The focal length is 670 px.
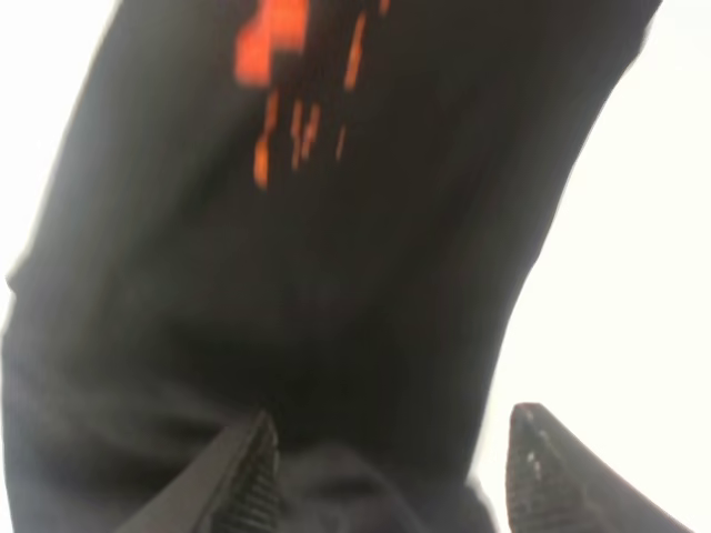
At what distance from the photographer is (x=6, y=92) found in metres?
0.17

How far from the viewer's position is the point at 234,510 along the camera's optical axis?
0.313 feet

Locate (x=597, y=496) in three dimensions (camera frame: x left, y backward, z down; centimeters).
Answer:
(-3.1, -8.9, 2.9)

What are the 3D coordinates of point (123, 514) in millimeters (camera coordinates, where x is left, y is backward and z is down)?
(63, -179, 64)

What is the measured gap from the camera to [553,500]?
9.7 centimetres

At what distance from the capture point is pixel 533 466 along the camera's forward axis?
4.14 inches

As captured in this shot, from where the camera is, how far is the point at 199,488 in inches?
3.63

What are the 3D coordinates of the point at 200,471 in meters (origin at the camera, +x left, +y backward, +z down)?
(0.023, -0.097, 0.029)

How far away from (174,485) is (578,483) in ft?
0.18

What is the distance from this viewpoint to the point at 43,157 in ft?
0.58

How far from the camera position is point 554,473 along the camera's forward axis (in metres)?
0.10

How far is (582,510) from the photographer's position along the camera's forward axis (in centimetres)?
8.7

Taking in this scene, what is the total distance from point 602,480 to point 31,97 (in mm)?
161

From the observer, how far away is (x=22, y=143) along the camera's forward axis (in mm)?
175
